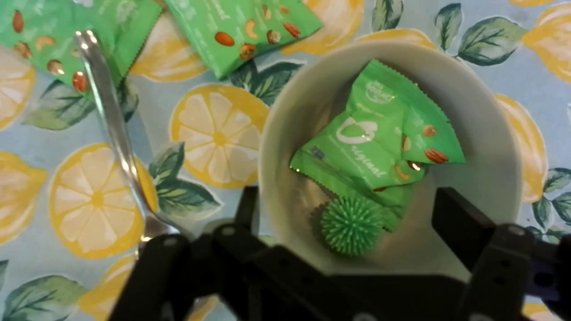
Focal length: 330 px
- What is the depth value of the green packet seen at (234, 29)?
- 231 millimetres
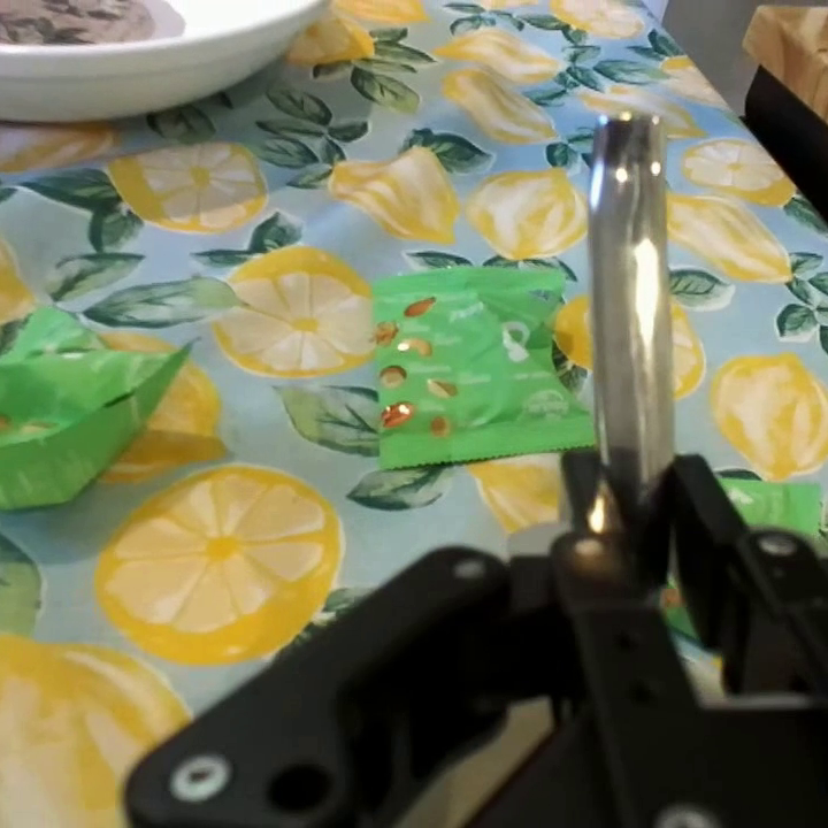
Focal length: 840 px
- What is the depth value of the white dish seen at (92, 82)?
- 371 millimetres
